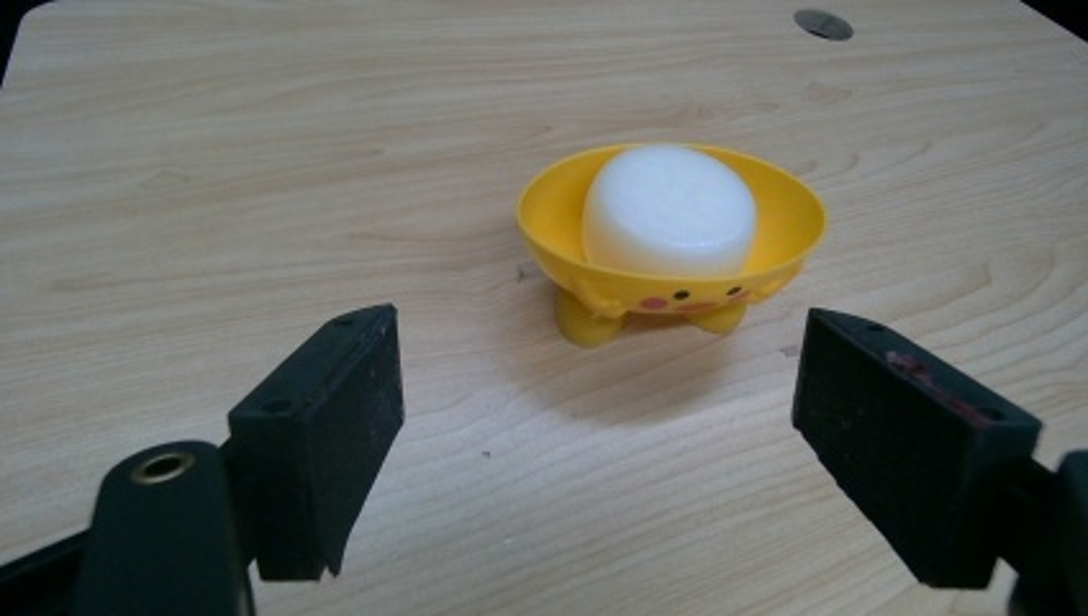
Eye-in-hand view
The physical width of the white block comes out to 65 millimeters.
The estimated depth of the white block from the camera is 204 millimeters.
